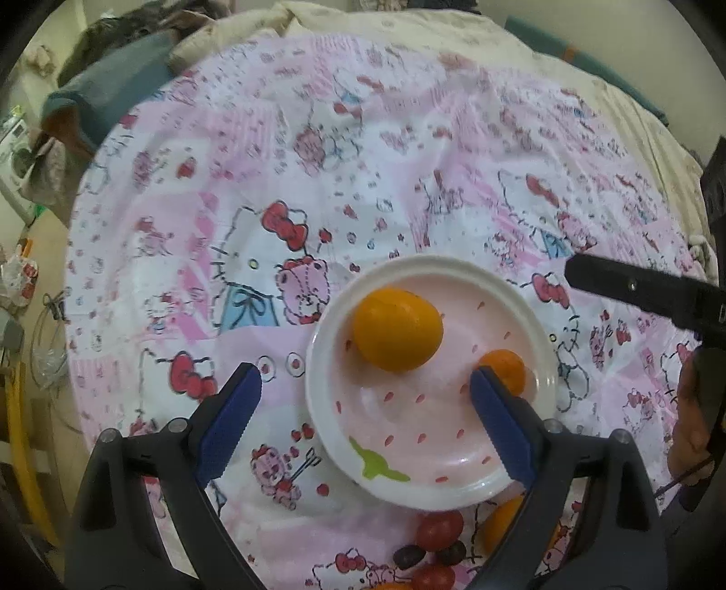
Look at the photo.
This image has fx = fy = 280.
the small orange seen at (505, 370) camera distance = 18.1 cm
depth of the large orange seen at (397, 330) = 17.5 cm
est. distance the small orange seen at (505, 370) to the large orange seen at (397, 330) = 8.9 cm
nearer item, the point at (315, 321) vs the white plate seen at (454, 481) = the white plate seen at (454, 481)
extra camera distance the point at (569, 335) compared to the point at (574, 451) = 16.2 cm
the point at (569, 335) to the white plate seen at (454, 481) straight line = 17.2 cm
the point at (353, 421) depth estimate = 18.0 cm
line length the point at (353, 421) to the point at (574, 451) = 15.3 cm
